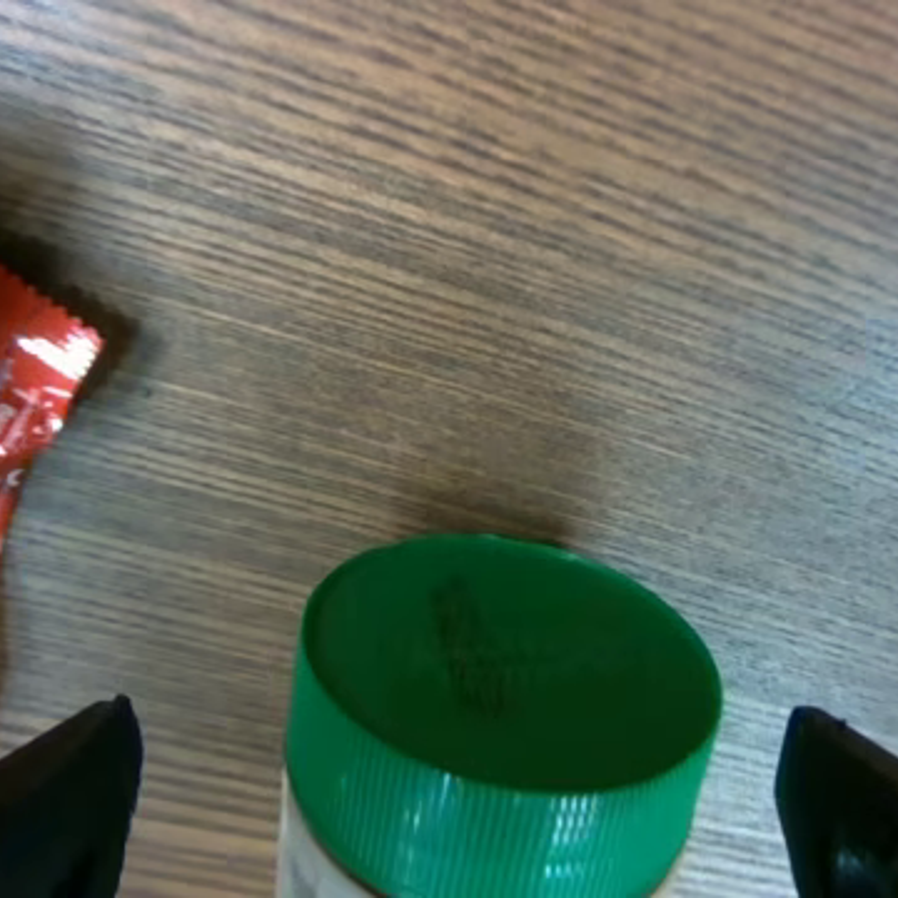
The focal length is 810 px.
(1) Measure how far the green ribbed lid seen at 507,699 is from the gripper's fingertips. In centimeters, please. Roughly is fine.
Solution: 2 cm.
